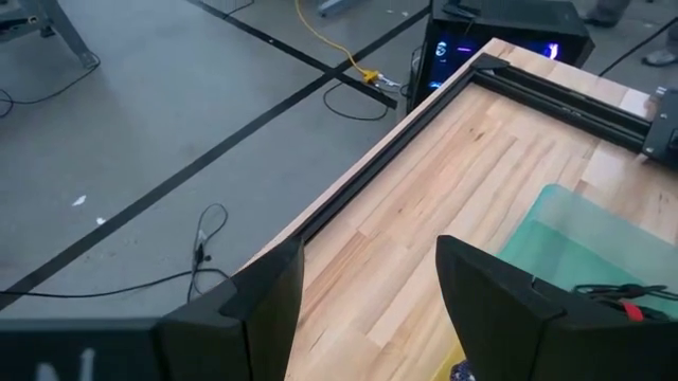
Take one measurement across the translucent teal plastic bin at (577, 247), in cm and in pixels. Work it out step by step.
Actual size ≈ 9.2 cm
Edge pixels: (583, 282), (615, 217)
Size in pixels = √((615 − 583)² + (282 − 217)²) = 72 px
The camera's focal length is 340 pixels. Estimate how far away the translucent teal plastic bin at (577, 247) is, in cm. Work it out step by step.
Distance = focal length × actual size ÷ size in pixels = 340 × 9.2 ÷ 72 = 43.4 cm
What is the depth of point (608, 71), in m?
2.254
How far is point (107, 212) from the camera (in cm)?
149.3
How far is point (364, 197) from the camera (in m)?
0.514
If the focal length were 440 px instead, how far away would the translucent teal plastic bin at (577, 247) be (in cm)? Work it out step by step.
Distance = focal length × actual size ÷ size in pixels = 440 × 9.2 ÷ 72 = 56.2 cm
